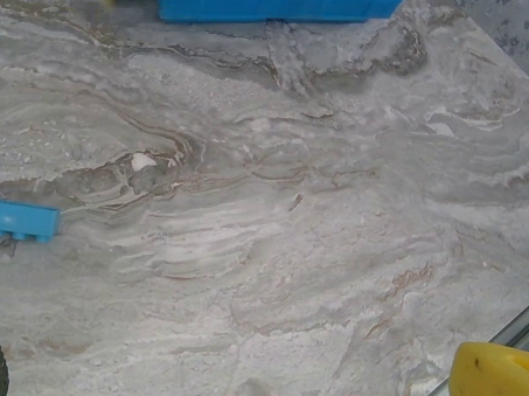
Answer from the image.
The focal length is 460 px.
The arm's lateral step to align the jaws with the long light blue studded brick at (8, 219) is 15 cm to the left.
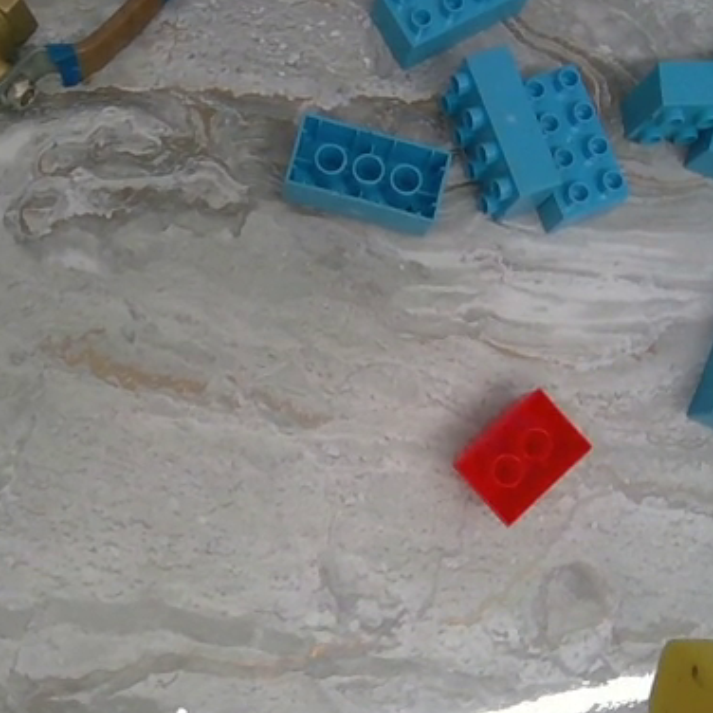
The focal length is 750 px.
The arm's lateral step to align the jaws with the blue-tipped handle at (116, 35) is 7 cm to the left.
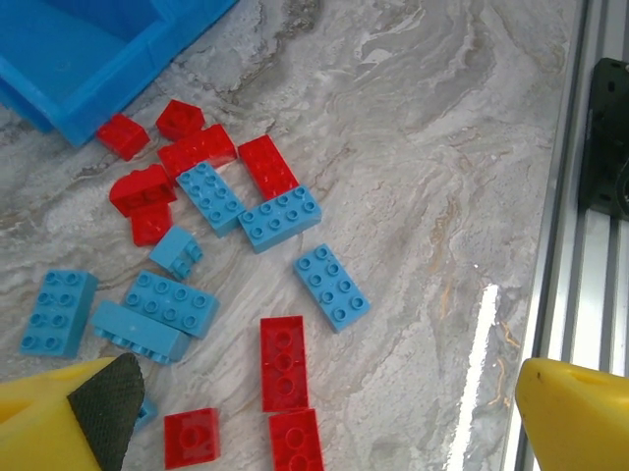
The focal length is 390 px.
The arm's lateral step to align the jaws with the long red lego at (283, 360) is 3 cm to the left.
